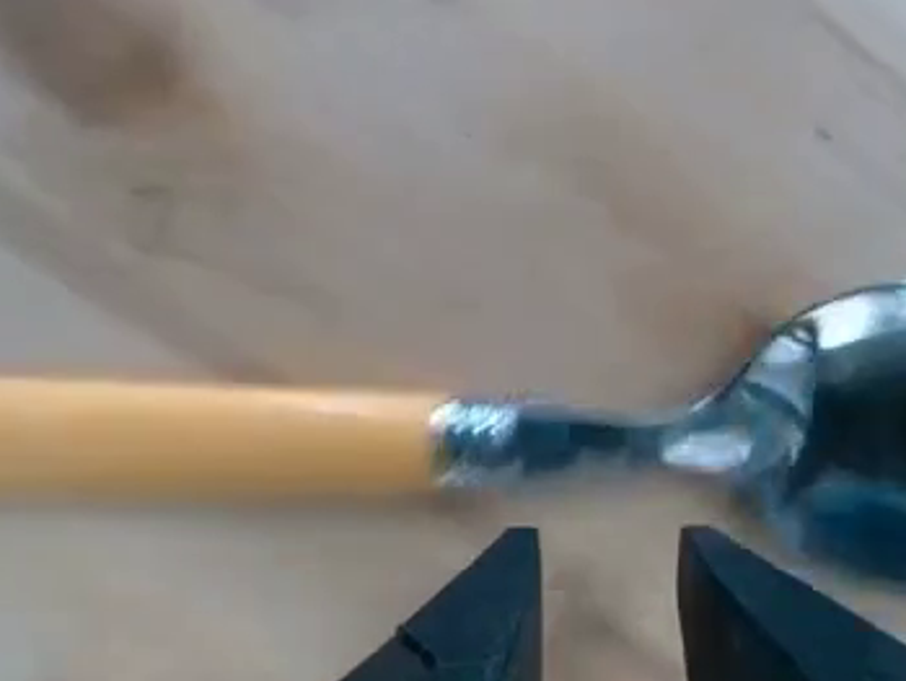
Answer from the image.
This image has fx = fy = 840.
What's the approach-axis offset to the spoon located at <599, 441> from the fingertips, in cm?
1.0cm
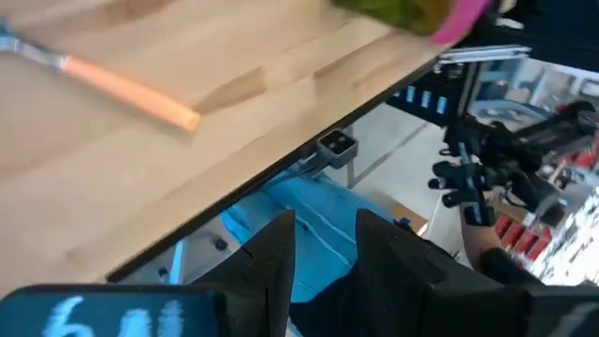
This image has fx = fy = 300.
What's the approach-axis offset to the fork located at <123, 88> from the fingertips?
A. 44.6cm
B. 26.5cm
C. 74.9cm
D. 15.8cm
D.
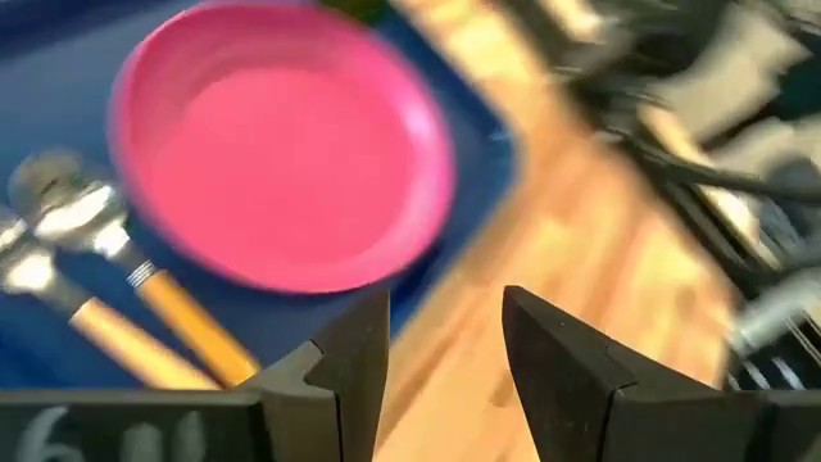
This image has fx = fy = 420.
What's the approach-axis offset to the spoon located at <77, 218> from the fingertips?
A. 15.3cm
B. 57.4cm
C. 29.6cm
A.
